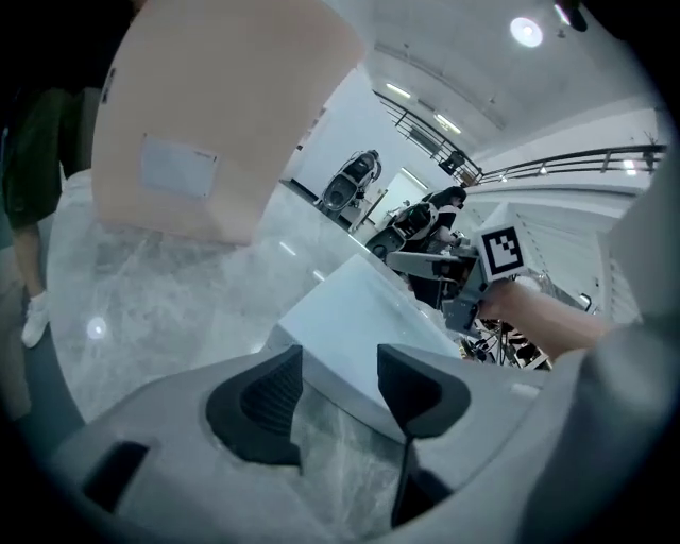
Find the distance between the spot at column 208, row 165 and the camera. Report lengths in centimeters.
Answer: Roughly 13.1cm.
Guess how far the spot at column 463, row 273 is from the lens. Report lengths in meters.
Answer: Roughly 0.185m.
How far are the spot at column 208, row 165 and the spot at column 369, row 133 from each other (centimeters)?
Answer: Roughly 376.7cm.
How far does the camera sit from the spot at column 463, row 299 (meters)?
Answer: Roughly 0.181m.
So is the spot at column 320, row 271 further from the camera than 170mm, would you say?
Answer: Yes.
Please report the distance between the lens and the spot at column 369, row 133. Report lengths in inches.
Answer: Roughly 107.3in.
